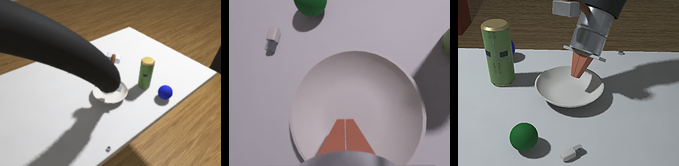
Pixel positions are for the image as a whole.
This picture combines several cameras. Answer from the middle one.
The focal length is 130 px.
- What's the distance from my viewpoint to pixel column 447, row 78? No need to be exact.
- ~6 inches.
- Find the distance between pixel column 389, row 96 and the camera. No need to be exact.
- ~6 inches.
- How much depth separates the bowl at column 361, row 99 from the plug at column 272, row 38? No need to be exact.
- ~1 inch.
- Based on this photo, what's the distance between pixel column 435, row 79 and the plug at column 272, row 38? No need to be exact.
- ~9 inches.
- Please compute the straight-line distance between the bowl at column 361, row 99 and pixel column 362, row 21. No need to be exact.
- ~4 inches.
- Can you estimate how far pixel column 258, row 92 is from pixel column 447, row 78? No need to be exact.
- ~10 inches.
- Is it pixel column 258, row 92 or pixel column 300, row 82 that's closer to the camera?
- Pixel column 300, row 82.
